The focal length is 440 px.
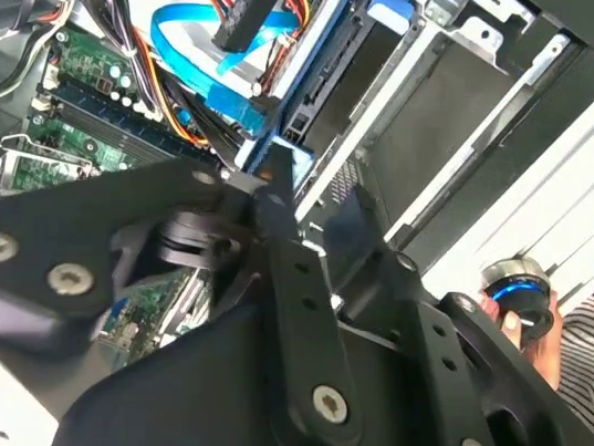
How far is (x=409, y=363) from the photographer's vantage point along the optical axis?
0.086 meters

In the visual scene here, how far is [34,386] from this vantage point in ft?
0.196

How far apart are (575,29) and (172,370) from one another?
0.564 ft

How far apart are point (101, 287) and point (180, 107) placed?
24.5cm

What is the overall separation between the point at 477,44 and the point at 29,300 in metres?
0.177

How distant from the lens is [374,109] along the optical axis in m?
0.191

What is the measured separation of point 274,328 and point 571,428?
2.51 inches

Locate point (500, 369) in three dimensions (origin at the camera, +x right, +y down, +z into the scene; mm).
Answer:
(47, 34, 102)

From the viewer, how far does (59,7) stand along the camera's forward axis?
0.908 feet

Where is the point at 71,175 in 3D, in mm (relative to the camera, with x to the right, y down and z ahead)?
(-187, -39, 357)

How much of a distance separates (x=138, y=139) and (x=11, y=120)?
0.116 meters

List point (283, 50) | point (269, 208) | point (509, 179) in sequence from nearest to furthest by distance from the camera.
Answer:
point (269, 208) < point (509, 179) < point (283, 50)

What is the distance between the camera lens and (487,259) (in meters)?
0.428

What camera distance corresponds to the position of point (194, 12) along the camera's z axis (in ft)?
0.645

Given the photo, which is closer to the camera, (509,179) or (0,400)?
(0,400)

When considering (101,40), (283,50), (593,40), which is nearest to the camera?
(593,40)

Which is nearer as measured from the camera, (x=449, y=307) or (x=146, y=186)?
(x=146, y=186)

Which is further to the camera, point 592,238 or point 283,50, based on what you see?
point 592,238

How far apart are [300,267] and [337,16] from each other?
0.424 feet

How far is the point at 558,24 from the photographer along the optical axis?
156 mm

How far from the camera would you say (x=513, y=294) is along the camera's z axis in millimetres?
405

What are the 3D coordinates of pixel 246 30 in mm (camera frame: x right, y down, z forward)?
(-17, -66, 148)

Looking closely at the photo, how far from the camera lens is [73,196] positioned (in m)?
0.082
